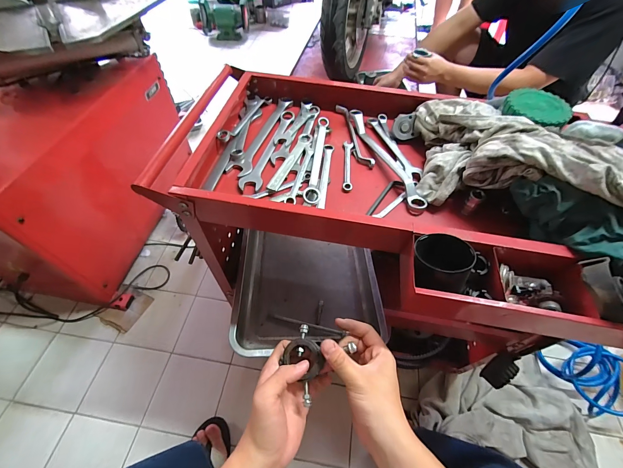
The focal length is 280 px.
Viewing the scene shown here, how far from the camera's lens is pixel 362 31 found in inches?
42.78

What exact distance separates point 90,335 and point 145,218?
433 mm

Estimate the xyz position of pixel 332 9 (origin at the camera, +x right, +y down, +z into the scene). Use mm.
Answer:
(69, -718, 909)

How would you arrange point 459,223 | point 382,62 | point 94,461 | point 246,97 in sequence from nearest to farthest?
point 459,223
point 246,97
point 94,461
point 382,62

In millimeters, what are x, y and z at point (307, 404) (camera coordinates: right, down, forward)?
(-5, 205, 342)

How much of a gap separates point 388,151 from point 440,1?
1.86 metres

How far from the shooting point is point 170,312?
0.98m

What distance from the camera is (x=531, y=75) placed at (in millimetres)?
817

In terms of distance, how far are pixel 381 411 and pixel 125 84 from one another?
1.11 metres

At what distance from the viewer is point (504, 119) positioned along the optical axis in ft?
1.39

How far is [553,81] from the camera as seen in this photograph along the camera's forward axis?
0.80 m

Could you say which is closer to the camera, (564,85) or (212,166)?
(212,166)

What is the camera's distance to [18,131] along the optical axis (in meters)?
0.83

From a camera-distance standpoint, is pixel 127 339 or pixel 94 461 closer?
pixel 94 461

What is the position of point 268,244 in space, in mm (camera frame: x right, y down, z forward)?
(-104, 26, 692)

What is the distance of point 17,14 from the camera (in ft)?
2.29

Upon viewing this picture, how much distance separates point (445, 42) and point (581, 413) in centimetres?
126.5

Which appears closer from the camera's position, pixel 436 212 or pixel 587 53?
pixel 436 212

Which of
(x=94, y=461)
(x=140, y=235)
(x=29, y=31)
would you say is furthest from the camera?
(x=140, y=235)

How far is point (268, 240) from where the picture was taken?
0.70m

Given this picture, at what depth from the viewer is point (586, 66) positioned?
0.79 meters

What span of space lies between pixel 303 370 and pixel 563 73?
1085 millimetres

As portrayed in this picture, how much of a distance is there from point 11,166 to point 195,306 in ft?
2.09
